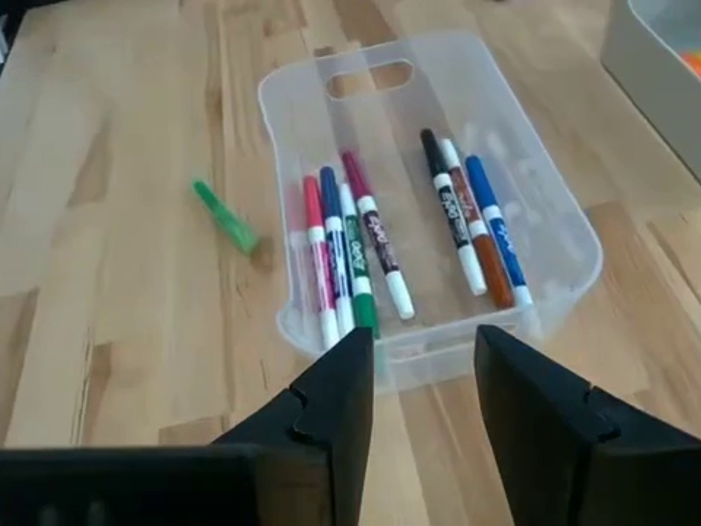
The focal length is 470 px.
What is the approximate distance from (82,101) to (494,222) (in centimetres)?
39.7

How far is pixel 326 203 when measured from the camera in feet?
1.03

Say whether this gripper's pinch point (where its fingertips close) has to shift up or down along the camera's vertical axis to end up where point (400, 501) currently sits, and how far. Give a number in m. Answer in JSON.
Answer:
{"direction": "down", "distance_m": 0.095}

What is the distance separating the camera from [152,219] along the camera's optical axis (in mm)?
353

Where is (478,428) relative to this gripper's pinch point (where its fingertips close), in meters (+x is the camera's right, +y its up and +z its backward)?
(0.046, -0.065, -0.125)

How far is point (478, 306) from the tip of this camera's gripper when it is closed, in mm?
172

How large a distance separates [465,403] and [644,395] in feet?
0.30

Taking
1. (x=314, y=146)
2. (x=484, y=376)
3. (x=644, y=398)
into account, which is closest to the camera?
(x=484, y=376)

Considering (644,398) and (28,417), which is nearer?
(644,398)

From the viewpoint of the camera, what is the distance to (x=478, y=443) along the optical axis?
0.23m

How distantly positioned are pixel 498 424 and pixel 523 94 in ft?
1.12

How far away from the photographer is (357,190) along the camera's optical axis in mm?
319

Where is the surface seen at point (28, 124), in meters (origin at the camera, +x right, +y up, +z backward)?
(-0.291, 0.125, -0.446)

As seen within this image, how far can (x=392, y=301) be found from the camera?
0.28m

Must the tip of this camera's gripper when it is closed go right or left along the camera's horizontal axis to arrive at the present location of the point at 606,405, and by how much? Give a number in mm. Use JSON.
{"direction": "right", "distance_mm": 18}

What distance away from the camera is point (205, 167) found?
376 mm

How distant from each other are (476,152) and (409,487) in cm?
22.6

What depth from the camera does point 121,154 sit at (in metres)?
0.40

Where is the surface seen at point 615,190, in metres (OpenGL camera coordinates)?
(0.175, 0.048, -0.299)

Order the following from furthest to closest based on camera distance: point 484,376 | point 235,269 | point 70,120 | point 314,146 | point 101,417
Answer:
point 70,120
point 314,146
point 235,269
point 101,417
point 484,376

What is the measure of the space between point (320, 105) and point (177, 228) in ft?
0.49

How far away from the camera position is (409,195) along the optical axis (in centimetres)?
32.5

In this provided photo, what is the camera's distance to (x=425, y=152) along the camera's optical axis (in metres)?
0.34

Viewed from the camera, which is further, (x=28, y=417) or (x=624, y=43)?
(x=624, y=43)

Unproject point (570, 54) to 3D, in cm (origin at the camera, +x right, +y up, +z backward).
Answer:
(18.4, 17.5, -38.2)

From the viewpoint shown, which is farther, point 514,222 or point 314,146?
point 314,146

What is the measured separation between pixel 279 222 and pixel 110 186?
15.1 cm
